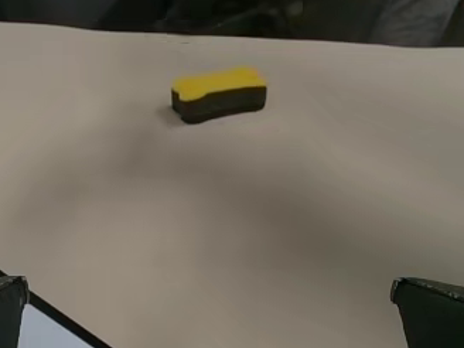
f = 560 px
the eraser at pixel 221,94 actual length (inches): 3
the eraser at pixel 221,94 depth (from camera) (inches): 17
